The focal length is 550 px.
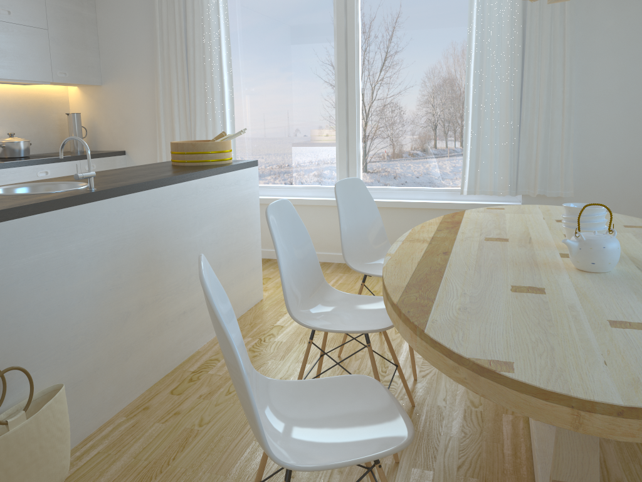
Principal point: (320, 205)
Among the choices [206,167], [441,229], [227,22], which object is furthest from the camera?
[227,22]

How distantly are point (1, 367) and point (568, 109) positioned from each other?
369 cm

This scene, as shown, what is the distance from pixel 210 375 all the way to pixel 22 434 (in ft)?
3.50

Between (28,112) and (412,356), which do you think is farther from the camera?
(28,112)

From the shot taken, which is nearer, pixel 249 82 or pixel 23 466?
pixel 23 466

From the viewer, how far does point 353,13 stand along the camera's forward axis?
4.39 meters

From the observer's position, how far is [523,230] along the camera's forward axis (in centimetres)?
237

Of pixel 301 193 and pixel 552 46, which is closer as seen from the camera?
pixel 552 46

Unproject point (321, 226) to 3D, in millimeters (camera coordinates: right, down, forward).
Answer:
(8, 177, 4696)

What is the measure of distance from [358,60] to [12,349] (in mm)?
3368

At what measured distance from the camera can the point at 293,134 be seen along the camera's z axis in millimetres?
4740

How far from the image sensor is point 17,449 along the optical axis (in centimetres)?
168

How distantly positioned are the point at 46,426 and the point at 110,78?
394 cm

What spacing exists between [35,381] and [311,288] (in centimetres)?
106

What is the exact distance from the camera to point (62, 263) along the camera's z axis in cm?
203

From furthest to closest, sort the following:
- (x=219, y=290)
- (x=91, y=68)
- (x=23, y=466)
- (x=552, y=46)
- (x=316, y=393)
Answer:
(x=91, y=68), (x=552, y=46), (x=23, y=466), (x=316, y=393), (x=219, y=290)

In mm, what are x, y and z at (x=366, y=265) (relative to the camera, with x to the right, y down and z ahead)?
(234, 304, 2851)

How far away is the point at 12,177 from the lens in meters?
3.97

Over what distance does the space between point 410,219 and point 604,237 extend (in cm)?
275

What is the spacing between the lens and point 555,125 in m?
3.96

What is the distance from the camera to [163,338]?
8.76 feet

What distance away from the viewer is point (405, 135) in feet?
14.6

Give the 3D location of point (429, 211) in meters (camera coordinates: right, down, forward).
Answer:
(0.86, 0.05, 4.40)
